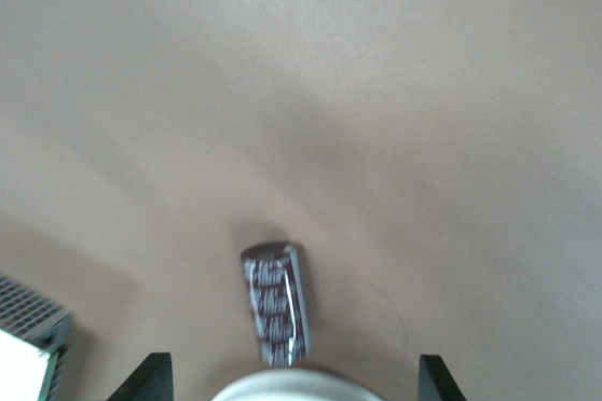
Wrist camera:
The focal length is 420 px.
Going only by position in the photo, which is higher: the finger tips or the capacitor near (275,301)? the capacitor near (275,301)
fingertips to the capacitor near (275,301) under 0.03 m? no
